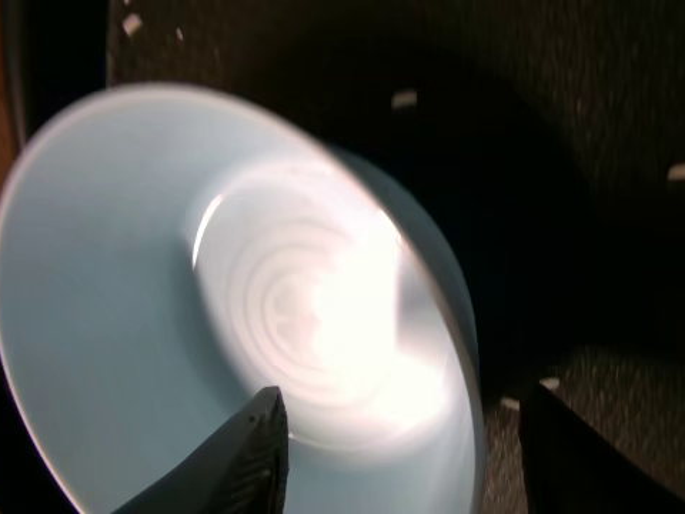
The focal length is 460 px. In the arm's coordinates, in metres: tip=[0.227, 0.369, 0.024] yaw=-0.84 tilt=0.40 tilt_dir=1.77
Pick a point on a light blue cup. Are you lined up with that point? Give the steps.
Light blue cup: pixel (180, 216)
Going straight down, the gripper lands at: (448, 362)
Gap right in the picture ~ -0.078 m
Gap up in the picture ~ 0.036 m
Picture right, in the arm's axes = (cos(yaw), sin(yaw)) = (cos(-0.84), sin(-0.84)) = (0.667, -0.745)
Picture up, in the arm's axes = (-sin(yaw), cos(yaw)) = (0.745, 0.667)
Move = gap right * picture right + gap up * picture up = -0.078 * (0.667, -0.745) + 0.036 * (0.745, 0.667) = (-0.025, 0.082) m
New position = tip + move = (0.227, 0.369) + (-0.025, 0.082) = (0.202, 0.451) m
Length of the move = sqrt((-0.025)**2 + 0.082**2) = 0.086 m
Lined up (within 0.02 m)? 0.086 >= 0.02, so no
